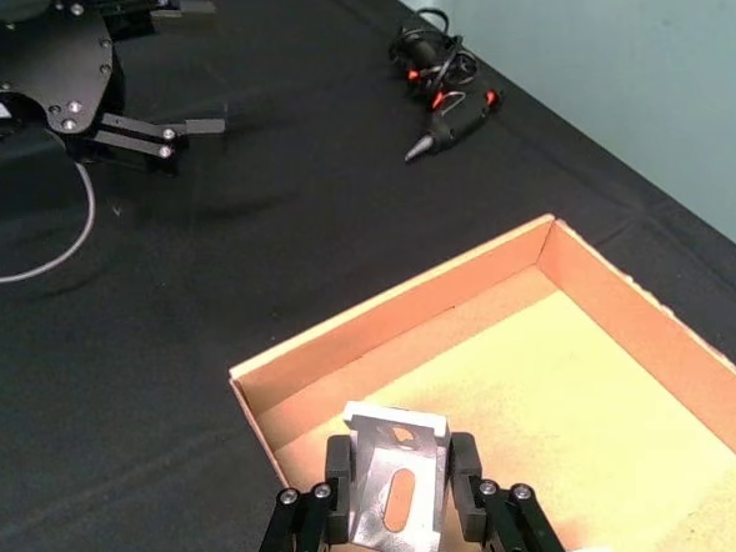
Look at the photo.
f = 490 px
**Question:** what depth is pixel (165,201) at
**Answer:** 33.9 centimetres

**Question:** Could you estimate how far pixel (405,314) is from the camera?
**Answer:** 26.4 centimetres

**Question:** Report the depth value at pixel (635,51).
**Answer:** 62.8 centimetres

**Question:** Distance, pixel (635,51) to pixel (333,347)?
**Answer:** 61.6 centimetres

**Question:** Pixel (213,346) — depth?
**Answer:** 26.9 centimetres

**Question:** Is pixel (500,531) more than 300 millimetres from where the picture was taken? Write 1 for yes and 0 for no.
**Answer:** 0

